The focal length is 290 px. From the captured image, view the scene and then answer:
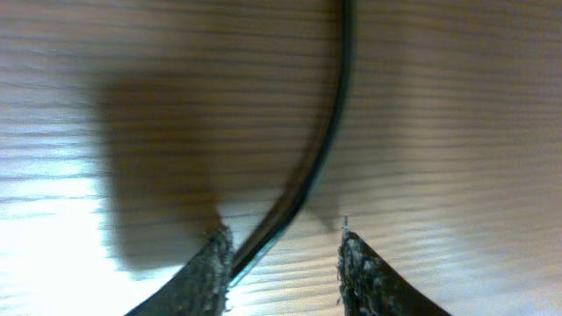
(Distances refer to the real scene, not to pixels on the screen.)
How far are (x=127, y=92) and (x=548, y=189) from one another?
0.205 meters

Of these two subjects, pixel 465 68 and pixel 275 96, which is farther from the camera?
pixel 465 68

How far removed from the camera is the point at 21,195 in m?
0.076

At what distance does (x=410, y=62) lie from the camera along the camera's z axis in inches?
4.07

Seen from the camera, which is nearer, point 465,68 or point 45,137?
point 45,137

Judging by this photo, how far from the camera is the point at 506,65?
0.389ft

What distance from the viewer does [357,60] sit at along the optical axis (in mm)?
96

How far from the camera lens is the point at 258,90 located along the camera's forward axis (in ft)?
0.290

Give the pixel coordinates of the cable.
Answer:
[329,132]

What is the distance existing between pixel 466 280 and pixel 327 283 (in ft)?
0.287

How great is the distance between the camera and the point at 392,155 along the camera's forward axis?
11.2 cm

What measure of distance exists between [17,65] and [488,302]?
235 mm

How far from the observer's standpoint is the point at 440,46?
10.6cm

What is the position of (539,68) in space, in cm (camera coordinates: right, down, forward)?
(11.6, -3.9, 12.6)

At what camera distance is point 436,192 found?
126mm

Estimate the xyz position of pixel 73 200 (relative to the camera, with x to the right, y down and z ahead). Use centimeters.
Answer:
(-5.8, 1.2, 8.0)

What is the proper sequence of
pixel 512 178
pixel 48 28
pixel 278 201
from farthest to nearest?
1. pixel 512 178
2. pixel 278 201
3. pixel 48 28

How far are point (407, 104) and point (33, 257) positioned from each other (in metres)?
0.132
